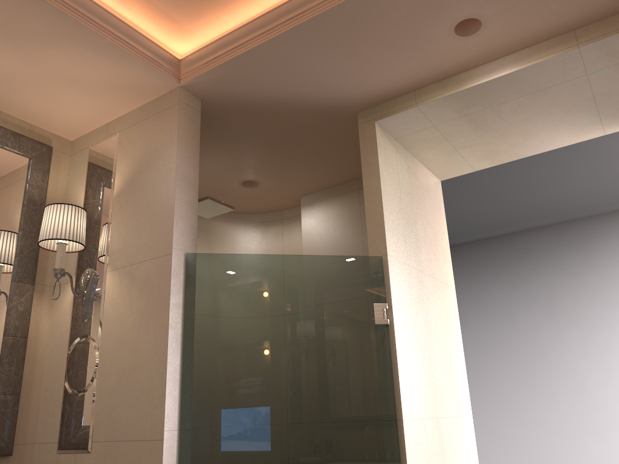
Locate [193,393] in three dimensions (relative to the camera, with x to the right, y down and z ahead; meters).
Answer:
(-1.08, 1.49, 4.96)

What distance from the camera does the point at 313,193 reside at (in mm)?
3298

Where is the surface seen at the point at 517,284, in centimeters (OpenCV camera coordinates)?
(176, 45, 453)

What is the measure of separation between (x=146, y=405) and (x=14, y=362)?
2.15 ft

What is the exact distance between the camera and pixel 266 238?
3.52 metres

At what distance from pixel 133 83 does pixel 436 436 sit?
1.89 metres

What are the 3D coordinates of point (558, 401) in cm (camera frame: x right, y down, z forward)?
(192, 131, 414)

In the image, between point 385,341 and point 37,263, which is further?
point 385,341

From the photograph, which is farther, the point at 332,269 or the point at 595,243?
the point at 332,269

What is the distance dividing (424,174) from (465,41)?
0.88m

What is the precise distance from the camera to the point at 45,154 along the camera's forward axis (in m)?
2.41

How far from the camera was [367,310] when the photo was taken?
224 inches

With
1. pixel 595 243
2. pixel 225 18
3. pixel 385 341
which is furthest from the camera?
pixel 385 341

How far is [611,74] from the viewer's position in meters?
2.11

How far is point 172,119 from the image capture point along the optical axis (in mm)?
2177

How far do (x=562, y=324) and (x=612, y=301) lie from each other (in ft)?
1.32

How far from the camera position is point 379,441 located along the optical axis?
508cm

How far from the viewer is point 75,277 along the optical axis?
2276 millimetres

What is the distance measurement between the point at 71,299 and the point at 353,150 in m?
1.52

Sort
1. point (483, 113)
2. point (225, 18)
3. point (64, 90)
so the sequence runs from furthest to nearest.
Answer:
point (483, 113), point (64, 90), point (225, 18)

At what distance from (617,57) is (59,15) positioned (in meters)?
2.01

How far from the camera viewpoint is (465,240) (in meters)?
4.81

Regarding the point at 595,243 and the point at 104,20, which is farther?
the point at 595,243
